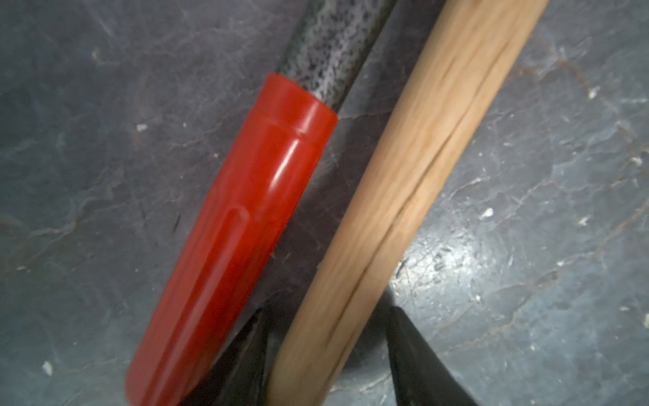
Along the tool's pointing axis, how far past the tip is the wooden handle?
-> 1.0 cm
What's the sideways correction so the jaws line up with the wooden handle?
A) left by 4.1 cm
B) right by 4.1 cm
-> B
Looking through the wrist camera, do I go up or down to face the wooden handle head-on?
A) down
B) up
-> B
